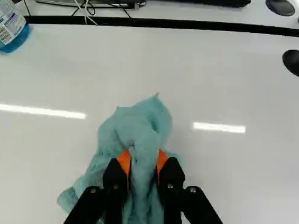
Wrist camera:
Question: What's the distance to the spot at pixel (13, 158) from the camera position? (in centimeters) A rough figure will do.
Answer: 25

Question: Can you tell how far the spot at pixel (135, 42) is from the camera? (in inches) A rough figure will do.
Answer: 15

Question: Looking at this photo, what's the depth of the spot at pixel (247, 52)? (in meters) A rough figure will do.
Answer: 0.38

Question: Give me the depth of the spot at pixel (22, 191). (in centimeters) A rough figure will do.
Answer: 22

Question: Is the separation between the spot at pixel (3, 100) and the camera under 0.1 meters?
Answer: no

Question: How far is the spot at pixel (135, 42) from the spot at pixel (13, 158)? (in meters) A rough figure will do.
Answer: 0.37

